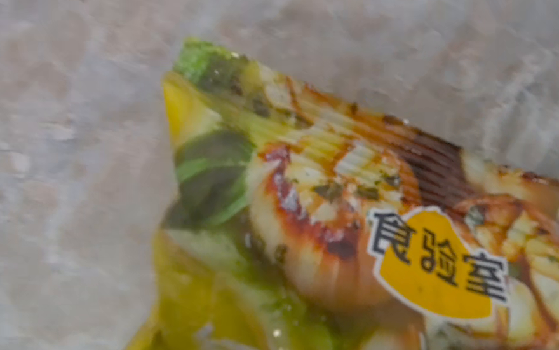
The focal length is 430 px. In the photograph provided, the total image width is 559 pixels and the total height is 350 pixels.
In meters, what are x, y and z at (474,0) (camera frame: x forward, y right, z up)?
(0.109, 0.053, 0.044)

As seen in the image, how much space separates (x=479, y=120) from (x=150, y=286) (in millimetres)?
104

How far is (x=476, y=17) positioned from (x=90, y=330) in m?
0.139

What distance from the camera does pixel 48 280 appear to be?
136 millimetres

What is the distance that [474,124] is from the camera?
111 millimetres

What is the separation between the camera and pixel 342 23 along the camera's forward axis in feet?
0.381

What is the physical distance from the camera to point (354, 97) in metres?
0.117

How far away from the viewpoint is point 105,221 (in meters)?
0.132

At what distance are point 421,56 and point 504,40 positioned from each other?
2.2cm

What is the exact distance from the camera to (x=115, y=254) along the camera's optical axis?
132mm

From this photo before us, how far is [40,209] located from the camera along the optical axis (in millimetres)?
135

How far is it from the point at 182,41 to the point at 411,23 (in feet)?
0.208

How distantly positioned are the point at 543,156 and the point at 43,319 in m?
0.151

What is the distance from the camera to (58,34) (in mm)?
130

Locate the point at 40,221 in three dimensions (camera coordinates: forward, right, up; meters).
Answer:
(0.135, -0.069, -0.013)

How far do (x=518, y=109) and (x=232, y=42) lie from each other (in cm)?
8.1

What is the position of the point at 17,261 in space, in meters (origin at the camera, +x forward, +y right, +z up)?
(0.137, -0.076, -0.024)

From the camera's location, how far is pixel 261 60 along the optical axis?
4.74 inches
